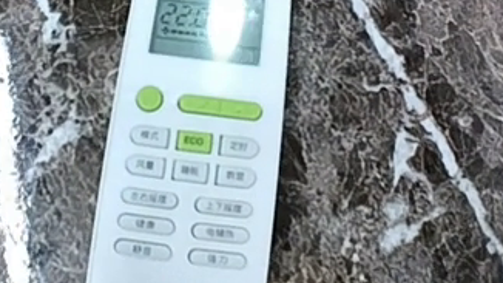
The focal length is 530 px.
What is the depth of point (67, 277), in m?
0.165
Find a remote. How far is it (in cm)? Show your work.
Location: (181, 238)
Endpoints: (105, 151), (276, 173)
Apparent size = √((276 - 105)² + (173 - 151)²) = 172 px
True size ≈ 5.4 cm
Depth = focal length · true size / apparent size = 530 · 5.4 / 172 = 16.6 cm
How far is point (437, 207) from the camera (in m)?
0.174
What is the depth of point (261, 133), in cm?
16.6
